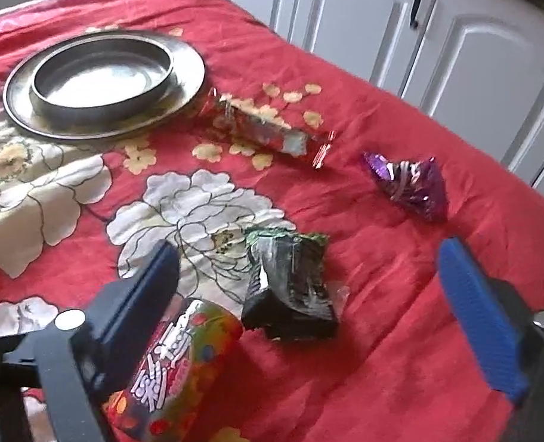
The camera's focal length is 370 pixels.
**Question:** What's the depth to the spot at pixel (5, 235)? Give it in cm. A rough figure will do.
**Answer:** Approximately 17 centimetres

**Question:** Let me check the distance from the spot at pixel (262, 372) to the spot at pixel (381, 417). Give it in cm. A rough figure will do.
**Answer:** Approximately 6 centimetres

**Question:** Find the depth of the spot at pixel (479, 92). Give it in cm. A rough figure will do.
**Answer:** Approximately 67 centimetres

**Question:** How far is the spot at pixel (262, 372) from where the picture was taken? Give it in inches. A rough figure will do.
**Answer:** Approximately 7 inches

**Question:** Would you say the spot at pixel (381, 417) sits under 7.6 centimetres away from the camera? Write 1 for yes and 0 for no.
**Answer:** 0

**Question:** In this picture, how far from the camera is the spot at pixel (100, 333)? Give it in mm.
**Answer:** Approximately 76 millimetres

